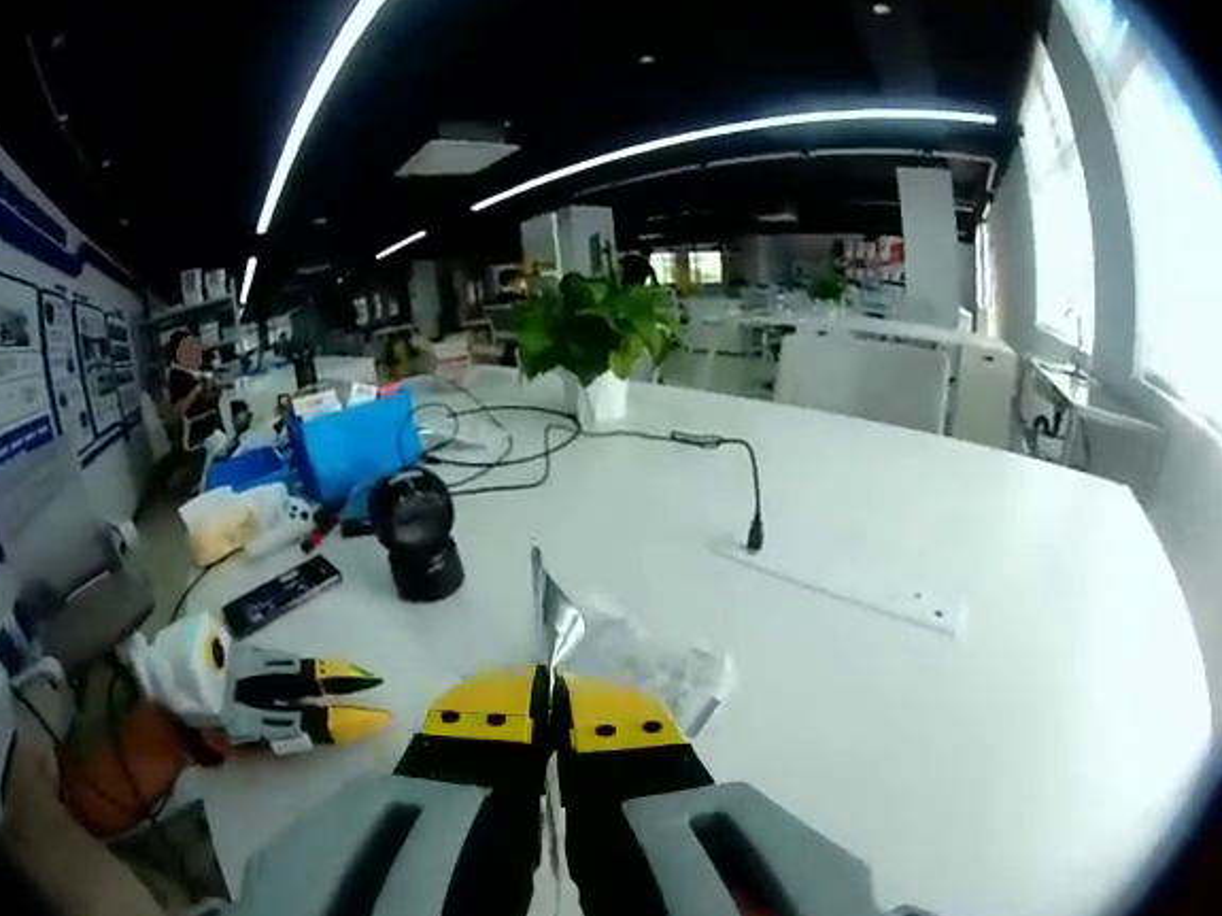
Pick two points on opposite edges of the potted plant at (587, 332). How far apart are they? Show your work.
Actual size ≈ 24.3 cm
Edge pixels: (535, 295), (634, 366)
Apparent size = √((634 − 535)² + (366 − 295)²) = 122 px
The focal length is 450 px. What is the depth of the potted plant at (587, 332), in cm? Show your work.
Distance = focal length × actual size / apparent size = 450 × 24.3 / 122 = 89.6 cm
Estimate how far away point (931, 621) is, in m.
0.30
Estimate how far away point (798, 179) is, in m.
4.03
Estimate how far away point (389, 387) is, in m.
0.76
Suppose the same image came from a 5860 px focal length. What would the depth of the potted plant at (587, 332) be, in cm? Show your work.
Distance = focal length × actual size / apparent size = 5860 × 24.3 / 122 = 1167.2 cm
